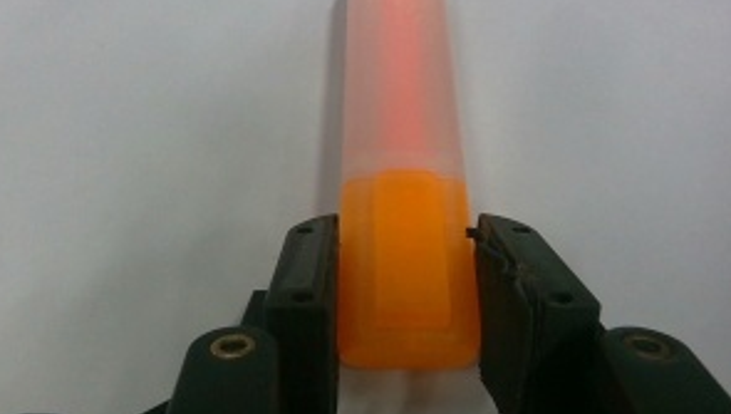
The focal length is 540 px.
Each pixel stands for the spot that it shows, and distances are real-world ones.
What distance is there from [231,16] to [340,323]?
4.33 inches

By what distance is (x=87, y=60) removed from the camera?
0.483 ft

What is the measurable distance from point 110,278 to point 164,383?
0.027 meters

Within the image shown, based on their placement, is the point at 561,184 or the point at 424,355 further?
the point at 561,184

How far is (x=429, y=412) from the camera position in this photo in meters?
0.100

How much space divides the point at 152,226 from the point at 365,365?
0.205 feet

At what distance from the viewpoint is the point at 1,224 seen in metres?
0.120

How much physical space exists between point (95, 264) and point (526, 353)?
0.300 ft

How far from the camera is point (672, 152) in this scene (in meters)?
0.134

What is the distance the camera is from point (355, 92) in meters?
0.109

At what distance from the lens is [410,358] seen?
0.269 ft

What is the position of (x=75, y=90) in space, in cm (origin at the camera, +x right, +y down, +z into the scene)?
(-7.6, -3.0, 14.1)

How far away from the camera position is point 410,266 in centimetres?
8.5

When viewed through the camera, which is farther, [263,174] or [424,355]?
[263,174]

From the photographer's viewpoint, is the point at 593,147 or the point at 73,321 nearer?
the point at 73,321

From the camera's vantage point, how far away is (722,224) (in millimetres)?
124

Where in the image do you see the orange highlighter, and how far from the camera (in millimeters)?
[405, 264], 85 millimeters

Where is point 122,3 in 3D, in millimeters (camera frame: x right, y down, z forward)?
(-71, -59, 160)
